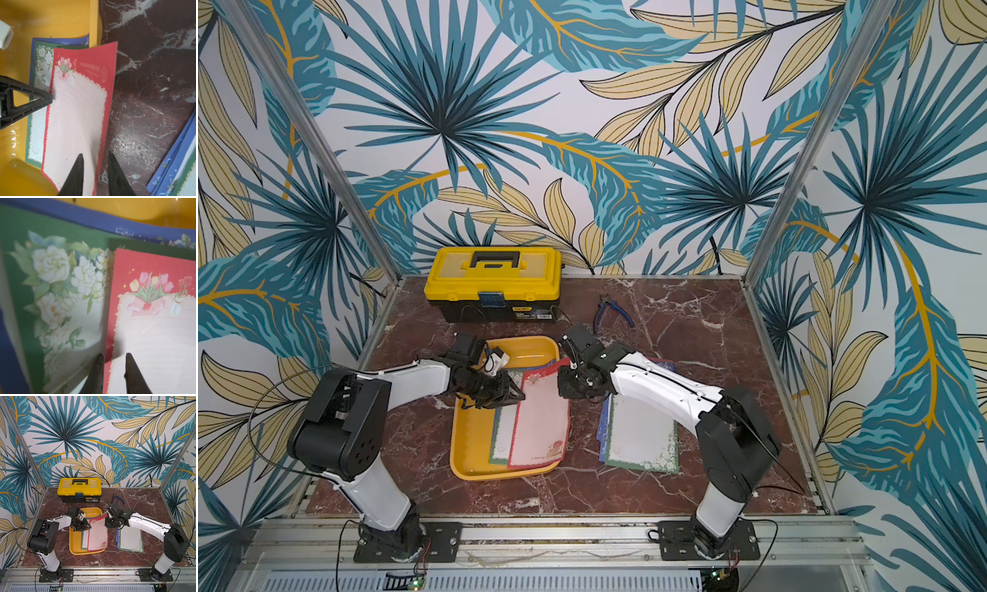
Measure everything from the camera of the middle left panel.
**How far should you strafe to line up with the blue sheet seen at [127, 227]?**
Right: 0.9 cm

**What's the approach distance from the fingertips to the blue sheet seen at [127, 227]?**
Approximately 2.2 cm

